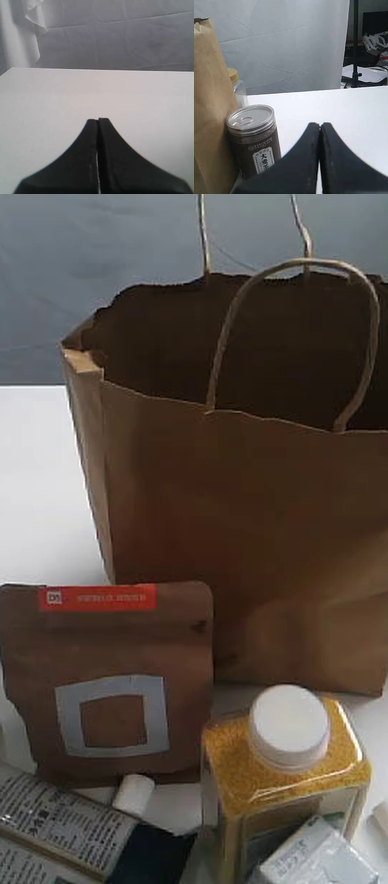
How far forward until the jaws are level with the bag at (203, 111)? 13.9 cm
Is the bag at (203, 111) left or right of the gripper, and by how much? left: 14.6 cm
